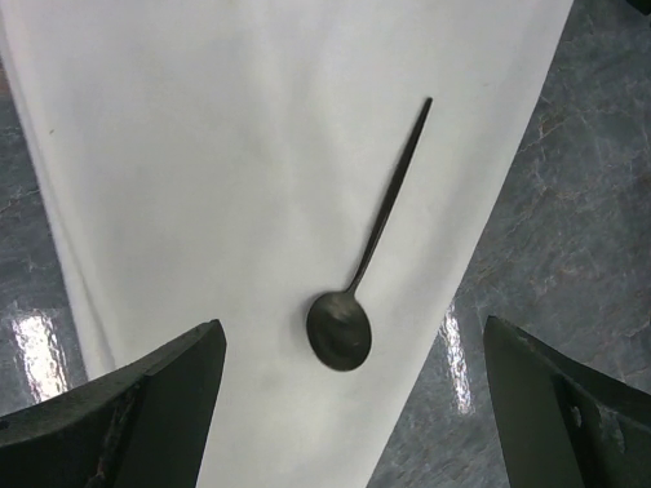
left/right shift for the napkin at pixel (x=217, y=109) - 0.08 meters to the left.
fingertips → the spoon handle - 0.24 meters.
the napkin along-axis offset from the gripper tips - 0.19 meters.
